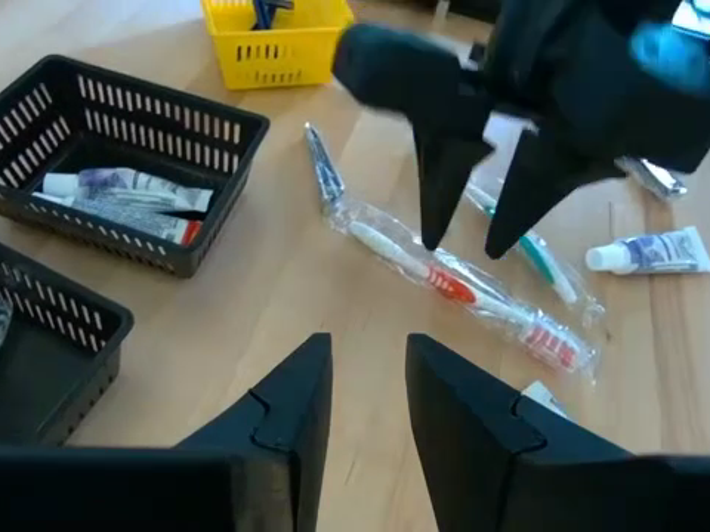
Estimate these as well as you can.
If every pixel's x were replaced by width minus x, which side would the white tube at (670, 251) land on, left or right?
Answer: left
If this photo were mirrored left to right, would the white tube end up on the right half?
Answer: no
